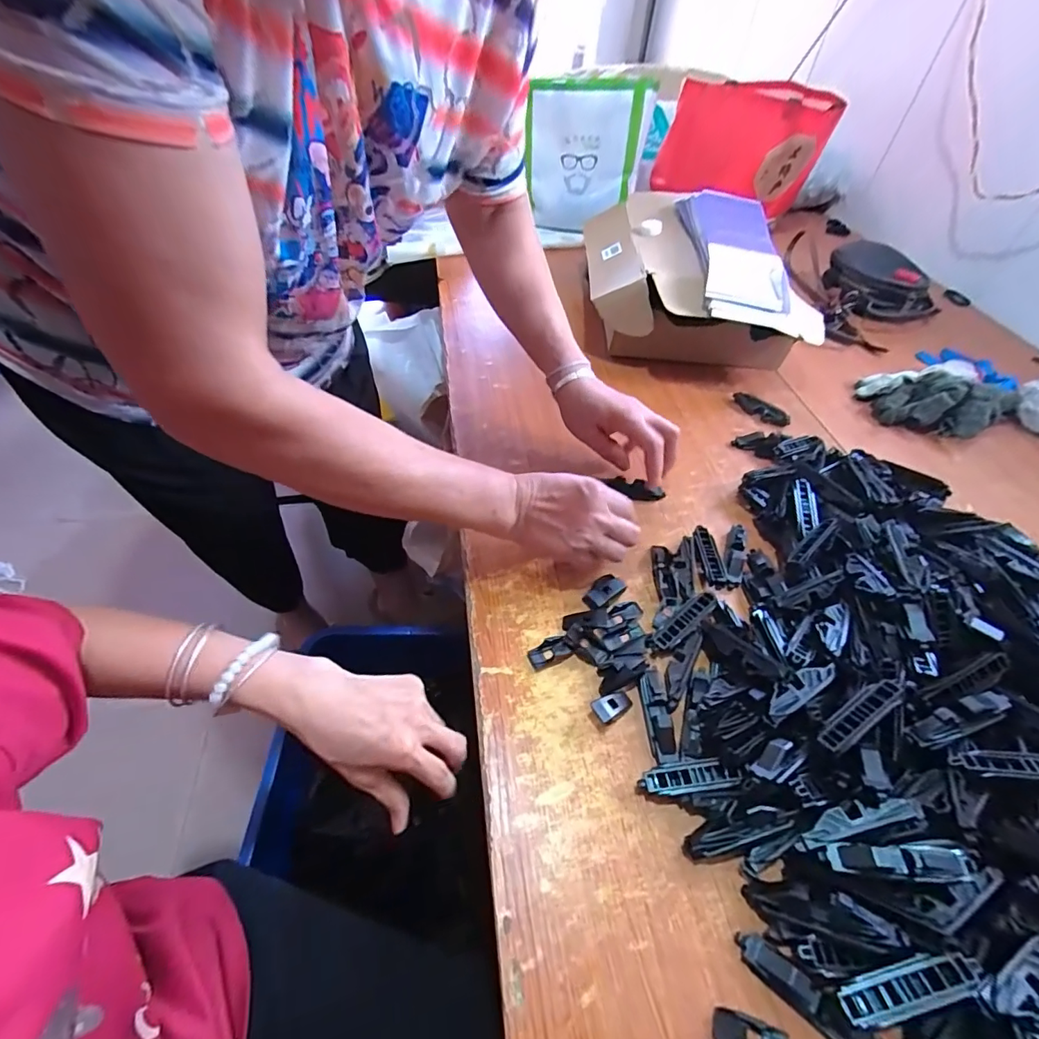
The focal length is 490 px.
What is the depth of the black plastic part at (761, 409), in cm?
66.9
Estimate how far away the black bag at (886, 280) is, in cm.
86.6
